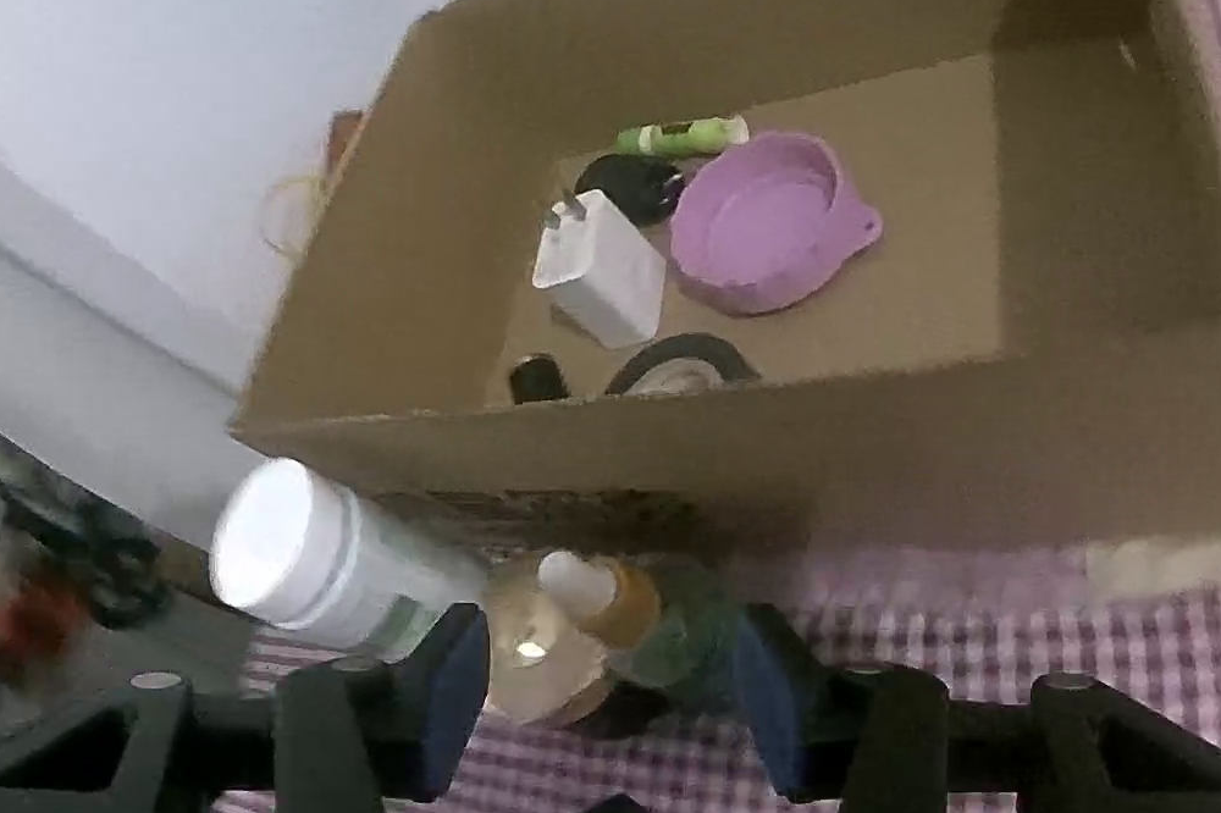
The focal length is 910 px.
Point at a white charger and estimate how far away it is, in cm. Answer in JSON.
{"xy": [603, 271], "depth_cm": 33.6}
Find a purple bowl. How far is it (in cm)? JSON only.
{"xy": [760, 242], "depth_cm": 34.4}
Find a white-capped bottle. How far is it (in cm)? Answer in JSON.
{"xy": [308, 547], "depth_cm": 26.0}
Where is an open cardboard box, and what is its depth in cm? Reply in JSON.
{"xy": [744, 469], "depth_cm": 23.5}
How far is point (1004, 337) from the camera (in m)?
0.277
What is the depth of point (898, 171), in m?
0.336
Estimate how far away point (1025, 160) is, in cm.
30.3
